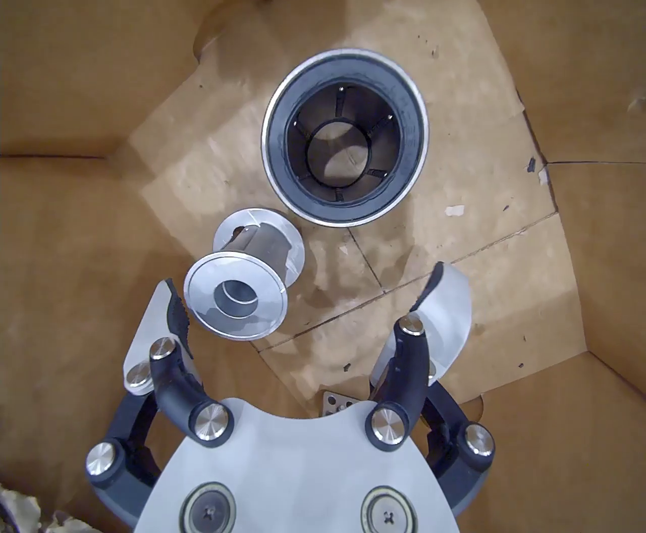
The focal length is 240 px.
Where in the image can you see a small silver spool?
(242, 283)

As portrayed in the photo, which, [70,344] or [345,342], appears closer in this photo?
[70,344]

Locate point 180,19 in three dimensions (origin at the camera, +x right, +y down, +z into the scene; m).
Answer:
(-0.057, -0.103, 0.094)

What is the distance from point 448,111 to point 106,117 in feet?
0.597

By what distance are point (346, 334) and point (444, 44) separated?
0.184m

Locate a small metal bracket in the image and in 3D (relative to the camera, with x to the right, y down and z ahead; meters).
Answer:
[335,402], at (0.016, 0.114, 0.197)

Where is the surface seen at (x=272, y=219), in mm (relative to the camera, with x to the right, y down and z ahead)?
(-27, -26, 149)

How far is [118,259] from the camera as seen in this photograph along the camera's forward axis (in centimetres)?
12.6

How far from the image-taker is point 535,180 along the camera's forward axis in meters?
0.135

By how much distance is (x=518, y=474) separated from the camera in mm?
135

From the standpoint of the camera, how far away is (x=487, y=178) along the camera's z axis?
138 mm

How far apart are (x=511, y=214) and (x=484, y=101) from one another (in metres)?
0.068

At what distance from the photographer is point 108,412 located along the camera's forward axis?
0.095 meters

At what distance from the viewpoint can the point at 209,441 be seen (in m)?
0.054

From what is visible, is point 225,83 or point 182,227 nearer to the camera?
point 225,83

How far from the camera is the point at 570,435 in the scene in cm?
13.5

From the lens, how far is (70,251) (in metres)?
0.108

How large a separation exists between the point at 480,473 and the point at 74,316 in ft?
0.509

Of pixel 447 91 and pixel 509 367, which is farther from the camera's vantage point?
pixel 509 367
